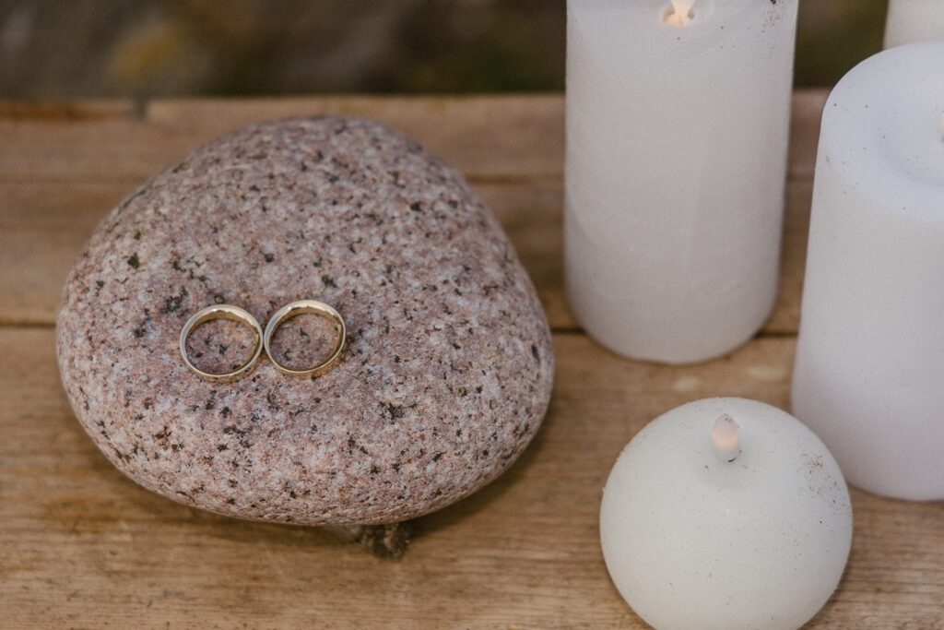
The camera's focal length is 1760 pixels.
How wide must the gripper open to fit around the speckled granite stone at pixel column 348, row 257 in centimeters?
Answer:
12.5 cm
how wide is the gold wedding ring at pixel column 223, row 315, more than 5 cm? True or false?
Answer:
false
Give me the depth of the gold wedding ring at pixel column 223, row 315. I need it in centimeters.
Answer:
44.4 cm
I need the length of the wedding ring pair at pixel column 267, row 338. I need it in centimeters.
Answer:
4.2 cm
